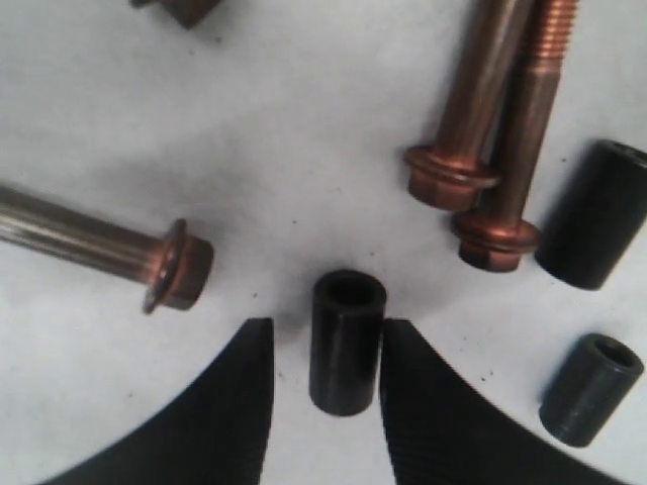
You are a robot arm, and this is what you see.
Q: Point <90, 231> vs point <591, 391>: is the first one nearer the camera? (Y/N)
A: Y
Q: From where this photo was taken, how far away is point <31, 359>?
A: roughly 11.8 centimetres
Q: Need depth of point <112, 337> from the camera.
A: roughly 12.0 centimetres
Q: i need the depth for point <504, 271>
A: roughly 11.5 centimetres
